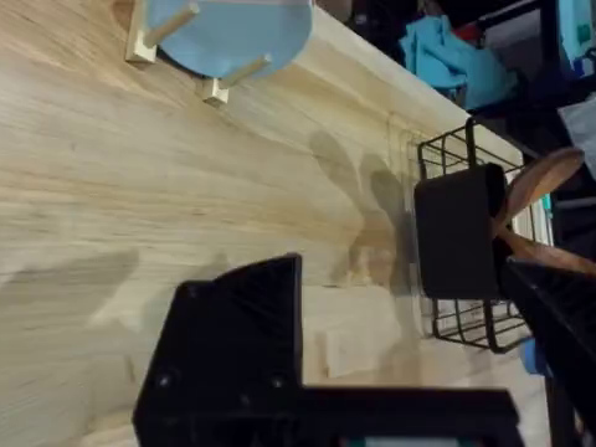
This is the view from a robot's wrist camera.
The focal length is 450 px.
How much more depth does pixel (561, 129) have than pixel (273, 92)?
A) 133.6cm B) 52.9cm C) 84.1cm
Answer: A
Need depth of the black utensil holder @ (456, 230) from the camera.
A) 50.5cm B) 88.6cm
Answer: A
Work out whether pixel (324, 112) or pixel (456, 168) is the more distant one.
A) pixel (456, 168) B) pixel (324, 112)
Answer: A
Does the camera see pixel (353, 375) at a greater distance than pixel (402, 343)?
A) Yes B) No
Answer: B
